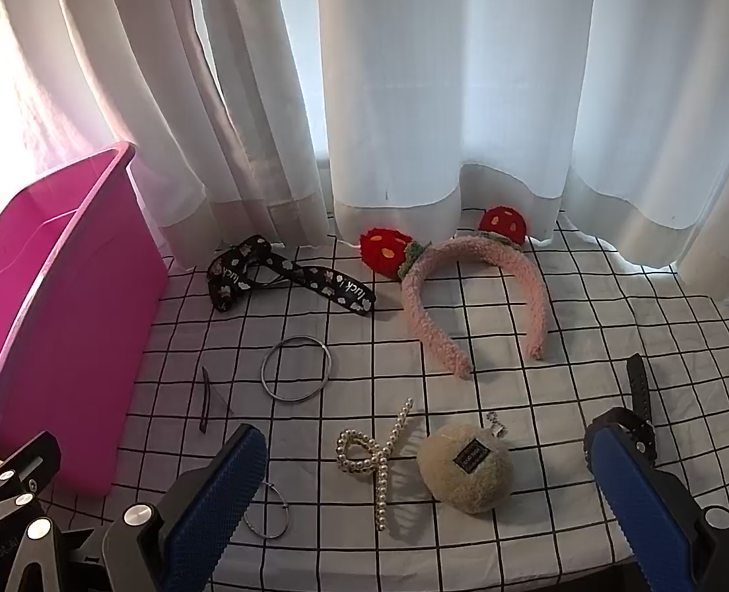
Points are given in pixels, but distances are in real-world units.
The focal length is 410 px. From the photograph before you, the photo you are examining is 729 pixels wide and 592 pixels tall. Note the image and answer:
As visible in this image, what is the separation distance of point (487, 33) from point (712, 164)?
26.4 cm

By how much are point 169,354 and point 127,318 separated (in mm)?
63

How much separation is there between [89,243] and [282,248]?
0.239 metres

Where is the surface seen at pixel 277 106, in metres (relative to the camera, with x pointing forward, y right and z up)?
(0.355, -0.089, 0.180)

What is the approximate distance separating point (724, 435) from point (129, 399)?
621 millimetres

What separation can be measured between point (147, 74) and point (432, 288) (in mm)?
388

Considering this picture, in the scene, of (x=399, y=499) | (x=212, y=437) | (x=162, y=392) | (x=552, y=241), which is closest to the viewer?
(x=399, y=499)

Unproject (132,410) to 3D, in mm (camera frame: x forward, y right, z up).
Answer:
(376, -255, -115)

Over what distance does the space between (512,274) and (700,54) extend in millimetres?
315

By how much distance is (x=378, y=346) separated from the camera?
39.1cm

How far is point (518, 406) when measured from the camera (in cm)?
33.1

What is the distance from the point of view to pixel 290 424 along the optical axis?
34.9 centimetres

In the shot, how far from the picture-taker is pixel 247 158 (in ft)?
1.296

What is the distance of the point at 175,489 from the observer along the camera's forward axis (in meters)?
0.079

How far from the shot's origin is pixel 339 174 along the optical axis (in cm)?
39.9

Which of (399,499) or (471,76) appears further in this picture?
(471,76)

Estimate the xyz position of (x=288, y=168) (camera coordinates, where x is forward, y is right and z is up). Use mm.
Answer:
(407, -81, 132)

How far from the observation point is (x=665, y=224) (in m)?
0.361

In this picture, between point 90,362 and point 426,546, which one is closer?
point 426,546

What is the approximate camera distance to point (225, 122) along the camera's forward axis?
36.6cm

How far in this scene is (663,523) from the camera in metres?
0.056

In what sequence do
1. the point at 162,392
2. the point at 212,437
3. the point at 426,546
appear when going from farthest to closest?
the point at 162,392 → the point at 212,437 → the point at 426,546

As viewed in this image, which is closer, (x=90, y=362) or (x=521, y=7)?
(x=521, y=7)
